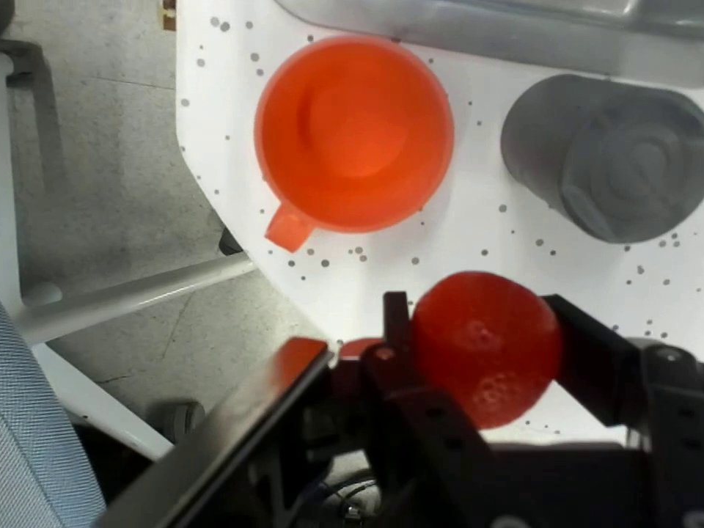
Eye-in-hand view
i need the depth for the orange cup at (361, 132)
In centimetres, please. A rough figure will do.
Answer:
The camera is 19 centimetres from the orange cup at (361, 132).
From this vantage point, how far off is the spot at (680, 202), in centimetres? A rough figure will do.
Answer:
Close to 14 centimetres.
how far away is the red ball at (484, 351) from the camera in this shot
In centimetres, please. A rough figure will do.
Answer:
It's 13 centimetres away.
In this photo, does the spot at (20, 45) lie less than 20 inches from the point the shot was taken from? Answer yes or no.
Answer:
No
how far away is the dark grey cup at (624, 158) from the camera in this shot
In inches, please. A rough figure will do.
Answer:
About 5 inches.
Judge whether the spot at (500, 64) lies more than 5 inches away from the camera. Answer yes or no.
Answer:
Yes
